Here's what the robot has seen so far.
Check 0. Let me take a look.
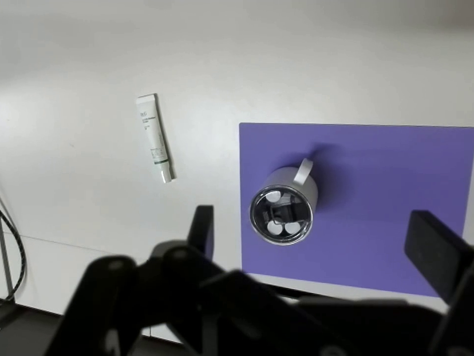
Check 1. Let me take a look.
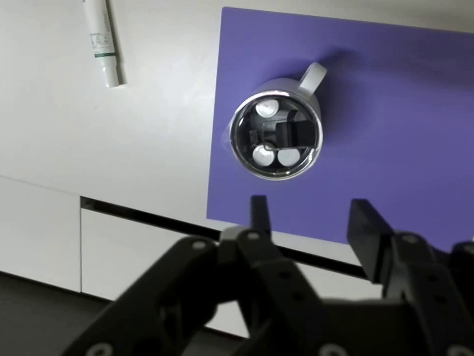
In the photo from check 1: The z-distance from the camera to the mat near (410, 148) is 408 millimeters.
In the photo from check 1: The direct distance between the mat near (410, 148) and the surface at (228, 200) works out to 228 millimeters.
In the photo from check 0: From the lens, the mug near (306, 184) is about 495 millimeters away.
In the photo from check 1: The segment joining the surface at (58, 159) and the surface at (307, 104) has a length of 362 millimeters.
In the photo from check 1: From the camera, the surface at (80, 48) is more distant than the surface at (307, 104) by 124 millimeters.
